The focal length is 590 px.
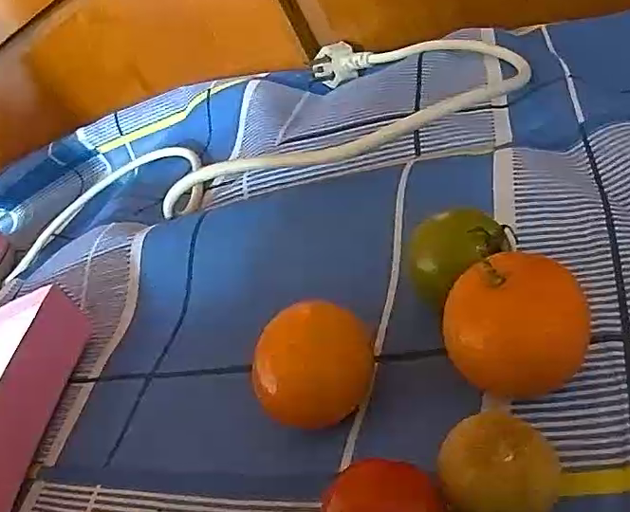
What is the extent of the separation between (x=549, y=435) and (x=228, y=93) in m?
0.35

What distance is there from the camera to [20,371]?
0.22m

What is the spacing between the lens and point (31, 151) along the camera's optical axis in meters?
0.53

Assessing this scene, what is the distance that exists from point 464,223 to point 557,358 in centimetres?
5.6

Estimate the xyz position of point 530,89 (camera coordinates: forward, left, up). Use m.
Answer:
(0.268, -0.102, 0.087)

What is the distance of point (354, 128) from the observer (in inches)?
11.87

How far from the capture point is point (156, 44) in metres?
0.44

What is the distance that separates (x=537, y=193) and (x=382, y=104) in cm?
12.6

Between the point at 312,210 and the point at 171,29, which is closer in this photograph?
the point at 312,210

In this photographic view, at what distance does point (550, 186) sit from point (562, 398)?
9.8cm

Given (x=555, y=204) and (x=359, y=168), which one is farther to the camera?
(x=359, y=168)

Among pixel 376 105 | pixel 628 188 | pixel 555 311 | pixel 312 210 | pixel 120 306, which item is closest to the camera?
pixel 555 311

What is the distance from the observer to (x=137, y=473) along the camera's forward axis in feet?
0.60

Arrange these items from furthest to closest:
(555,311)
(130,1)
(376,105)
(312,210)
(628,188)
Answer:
1. (130,1)
2. (376,105)
3. (312,210)
4. (628,188)
5. (555,311)

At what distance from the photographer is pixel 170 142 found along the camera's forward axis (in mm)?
452

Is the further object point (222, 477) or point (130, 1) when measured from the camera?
point (130, 1)

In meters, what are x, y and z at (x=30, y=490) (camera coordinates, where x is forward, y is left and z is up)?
(0.202, 0.118, -0.087)

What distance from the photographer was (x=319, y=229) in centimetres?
24.1

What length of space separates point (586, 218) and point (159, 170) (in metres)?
0.31

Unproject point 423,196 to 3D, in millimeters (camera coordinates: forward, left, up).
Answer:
(230, -42, 24)

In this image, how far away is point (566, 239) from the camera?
184 mm

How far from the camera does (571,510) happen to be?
11.3 centimetres

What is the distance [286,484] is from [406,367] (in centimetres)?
5.0
